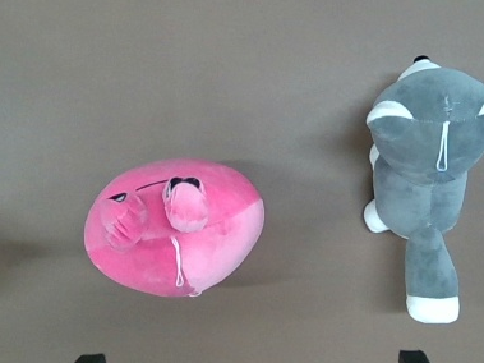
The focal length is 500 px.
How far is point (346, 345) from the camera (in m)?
0.616
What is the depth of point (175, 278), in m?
0.483
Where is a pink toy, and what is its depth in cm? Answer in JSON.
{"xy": [174, 224], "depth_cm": 43.2}
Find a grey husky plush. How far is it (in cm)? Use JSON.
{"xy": [434, 120], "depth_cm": 44.4}
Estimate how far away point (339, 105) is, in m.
0.600
